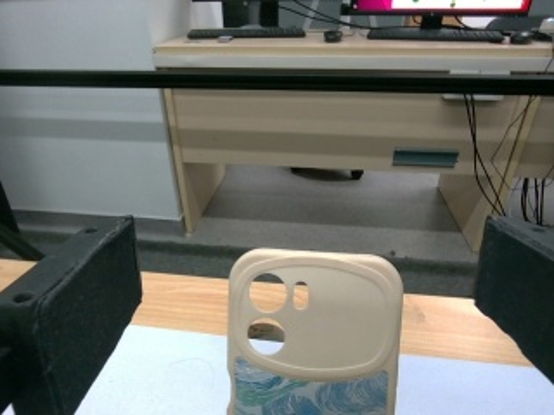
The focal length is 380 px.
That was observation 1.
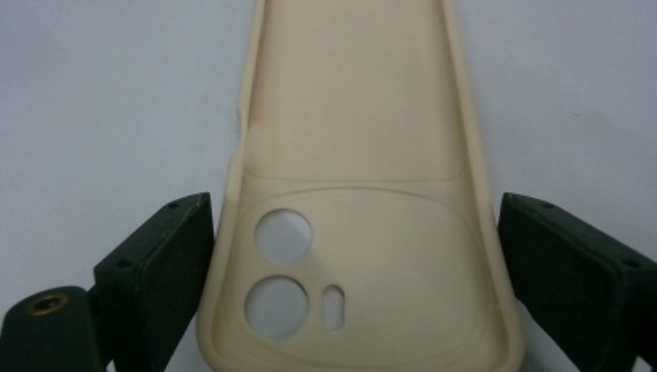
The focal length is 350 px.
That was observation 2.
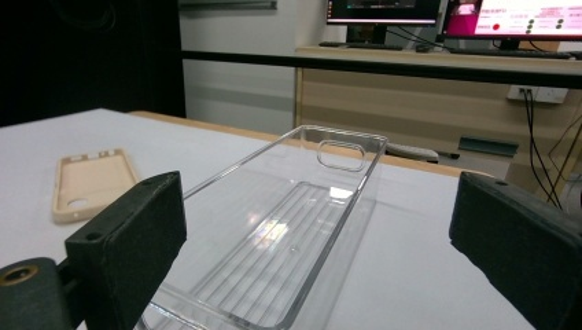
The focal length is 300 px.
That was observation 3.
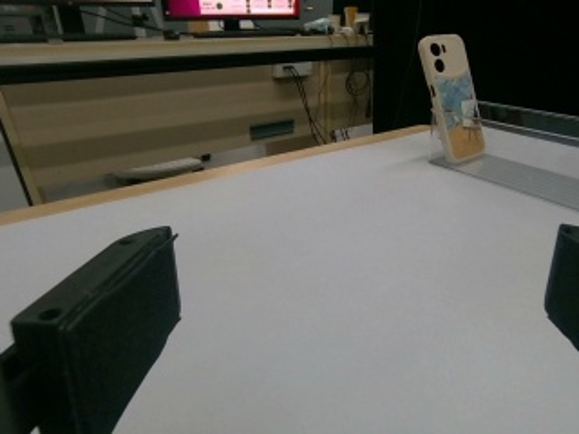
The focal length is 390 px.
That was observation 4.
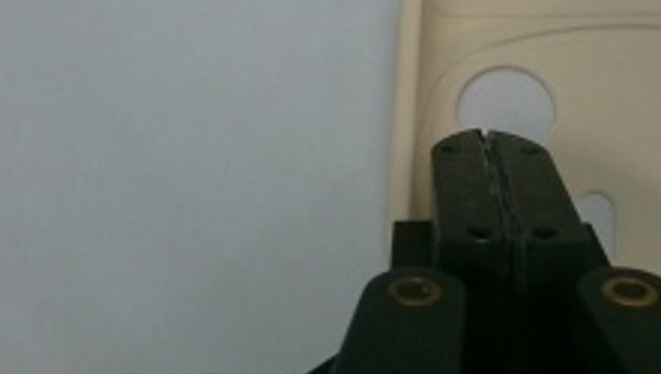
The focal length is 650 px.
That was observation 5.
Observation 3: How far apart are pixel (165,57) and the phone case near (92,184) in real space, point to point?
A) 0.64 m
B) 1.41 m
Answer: B)
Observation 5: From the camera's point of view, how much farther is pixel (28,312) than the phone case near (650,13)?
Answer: 0.02 m
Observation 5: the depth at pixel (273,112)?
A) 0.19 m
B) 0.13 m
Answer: B)
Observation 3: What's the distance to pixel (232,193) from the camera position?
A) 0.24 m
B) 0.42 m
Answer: A)
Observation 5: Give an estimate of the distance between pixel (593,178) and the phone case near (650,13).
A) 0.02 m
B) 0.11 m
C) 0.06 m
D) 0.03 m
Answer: D)
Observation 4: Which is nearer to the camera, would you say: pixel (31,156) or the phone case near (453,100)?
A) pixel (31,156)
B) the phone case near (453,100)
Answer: B)
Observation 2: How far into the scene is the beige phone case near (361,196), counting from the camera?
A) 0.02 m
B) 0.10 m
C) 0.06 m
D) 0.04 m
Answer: B)
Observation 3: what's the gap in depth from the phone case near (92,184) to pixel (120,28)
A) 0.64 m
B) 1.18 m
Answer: B)
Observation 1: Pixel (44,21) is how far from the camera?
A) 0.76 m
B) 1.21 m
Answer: B)
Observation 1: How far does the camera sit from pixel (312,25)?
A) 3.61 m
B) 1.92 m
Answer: B)
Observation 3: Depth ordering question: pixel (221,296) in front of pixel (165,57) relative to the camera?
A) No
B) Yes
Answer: B)
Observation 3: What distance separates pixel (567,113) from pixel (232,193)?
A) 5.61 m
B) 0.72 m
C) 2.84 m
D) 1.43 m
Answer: D)
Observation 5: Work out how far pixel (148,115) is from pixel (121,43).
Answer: 0.02 m
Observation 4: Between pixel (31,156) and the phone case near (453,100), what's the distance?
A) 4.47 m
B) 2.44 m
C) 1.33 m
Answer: C)
